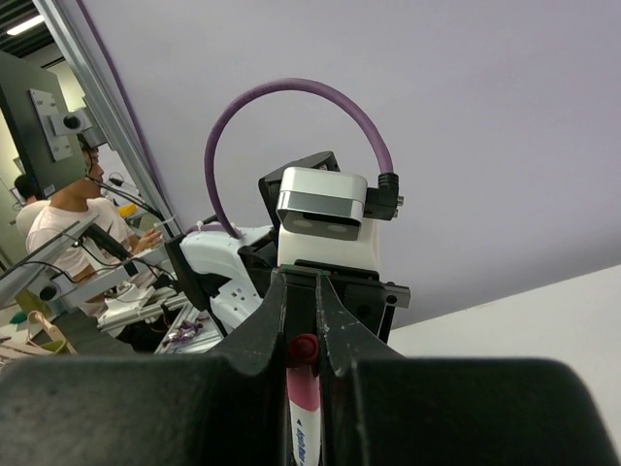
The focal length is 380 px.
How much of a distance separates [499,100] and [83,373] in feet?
2.38

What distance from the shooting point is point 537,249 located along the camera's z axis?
72.9cm

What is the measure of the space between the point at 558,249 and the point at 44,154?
92.3 cm

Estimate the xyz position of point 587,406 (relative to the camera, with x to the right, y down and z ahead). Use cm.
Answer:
(2.5, 1.5, 3.3)

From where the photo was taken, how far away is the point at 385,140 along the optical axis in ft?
2.18

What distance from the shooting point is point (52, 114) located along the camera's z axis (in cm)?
63.4

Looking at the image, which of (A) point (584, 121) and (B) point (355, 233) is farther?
(A) point (584, 121)

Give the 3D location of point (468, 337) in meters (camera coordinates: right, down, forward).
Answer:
(0.274, 0.177, 0.649)

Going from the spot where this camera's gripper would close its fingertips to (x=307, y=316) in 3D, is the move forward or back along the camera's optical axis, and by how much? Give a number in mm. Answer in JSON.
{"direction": "forward", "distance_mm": 54}

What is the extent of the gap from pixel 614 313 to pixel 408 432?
725mm

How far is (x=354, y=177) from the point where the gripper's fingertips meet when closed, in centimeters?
6.1

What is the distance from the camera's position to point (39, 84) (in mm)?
628

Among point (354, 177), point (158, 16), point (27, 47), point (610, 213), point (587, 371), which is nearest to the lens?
point (354, 177)

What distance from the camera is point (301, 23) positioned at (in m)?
0.60

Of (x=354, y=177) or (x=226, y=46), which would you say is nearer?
(x=354, y=177)

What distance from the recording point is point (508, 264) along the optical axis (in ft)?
2.44

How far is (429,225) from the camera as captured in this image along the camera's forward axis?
72.3 cm

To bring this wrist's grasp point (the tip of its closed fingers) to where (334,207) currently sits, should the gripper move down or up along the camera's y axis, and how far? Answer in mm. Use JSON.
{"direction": "up", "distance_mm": 33}

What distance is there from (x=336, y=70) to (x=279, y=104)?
10.9cm

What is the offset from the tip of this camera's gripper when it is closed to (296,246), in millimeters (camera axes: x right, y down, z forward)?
(-5, -14, 68)

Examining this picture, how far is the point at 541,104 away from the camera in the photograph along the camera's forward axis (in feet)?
2.06

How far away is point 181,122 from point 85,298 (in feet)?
1.22

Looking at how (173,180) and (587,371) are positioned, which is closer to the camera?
(587,371)

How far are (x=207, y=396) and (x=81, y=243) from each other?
1.36 meters

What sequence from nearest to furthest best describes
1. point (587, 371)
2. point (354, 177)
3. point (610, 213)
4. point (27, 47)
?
point (354, 177) → point (587, 371) → point (610, 213) → point (27, 47)

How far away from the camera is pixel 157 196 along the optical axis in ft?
2.31

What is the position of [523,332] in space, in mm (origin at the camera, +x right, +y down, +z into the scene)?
(349, 160, 611)
